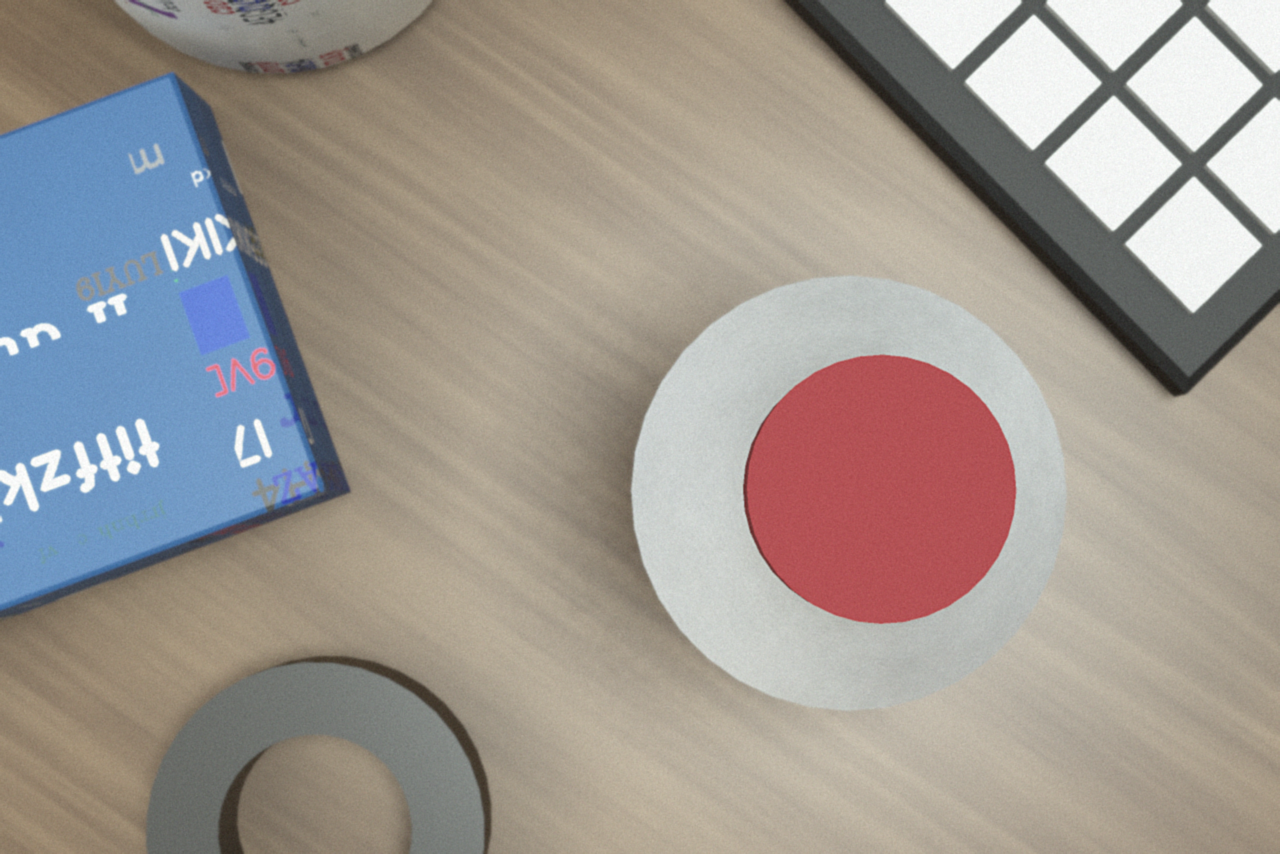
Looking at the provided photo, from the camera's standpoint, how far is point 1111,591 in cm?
42.6

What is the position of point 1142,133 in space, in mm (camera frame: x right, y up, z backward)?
(84, 49, -411)

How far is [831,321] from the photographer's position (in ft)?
1.011

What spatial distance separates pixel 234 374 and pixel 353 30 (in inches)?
2.39

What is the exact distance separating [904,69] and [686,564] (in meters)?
0.135

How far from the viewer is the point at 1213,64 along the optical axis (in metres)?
0.412

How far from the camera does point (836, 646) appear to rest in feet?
0.992

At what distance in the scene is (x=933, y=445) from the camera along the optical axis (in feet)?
0.901

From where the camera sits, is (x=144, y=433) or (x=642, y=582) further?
(x=642, y=582)

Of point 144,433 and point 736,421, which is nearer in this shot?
point 736,421

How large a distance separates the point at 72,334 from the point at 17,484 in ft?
0.083

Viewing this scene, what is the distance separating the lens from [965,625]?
1.006 feet

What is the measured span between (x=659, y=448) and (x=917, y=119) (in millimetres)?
123

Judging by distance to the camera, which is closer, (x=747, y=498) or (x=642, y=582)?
(x=747, y=498)

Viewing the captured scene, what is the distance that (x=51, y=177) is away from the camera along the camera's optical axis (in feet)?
1.292

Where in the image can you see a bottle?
(849, 493)

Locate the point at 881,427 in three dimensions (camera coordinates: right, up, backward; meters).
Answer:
(0.027, 0.000, -0.275)

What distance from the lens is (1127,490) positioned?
42.6 cm
